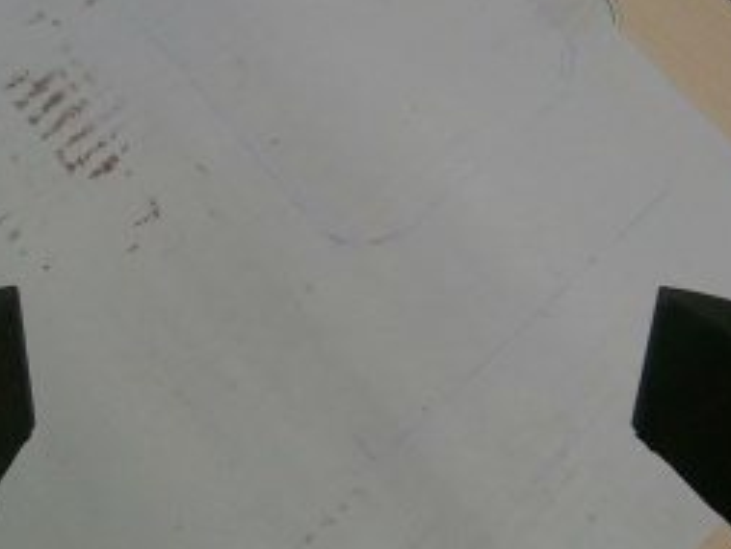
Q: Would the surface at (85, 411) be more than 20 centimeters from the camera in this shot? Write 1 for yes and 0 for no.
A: 1
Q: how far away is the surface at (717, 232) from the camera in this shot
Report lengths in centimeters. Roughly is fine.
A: around 35 centimeters
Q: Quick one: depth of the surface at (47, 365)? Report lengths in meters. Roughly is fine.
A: around 0.27 meters
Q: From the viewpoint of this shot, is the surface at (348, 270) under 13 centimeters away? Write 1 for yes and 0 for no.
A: 0
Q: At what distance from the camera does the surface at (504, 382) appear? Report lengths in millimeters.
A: around 308 millimeters
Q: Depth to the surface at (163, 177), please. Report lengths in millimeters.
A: around 298 millimeters
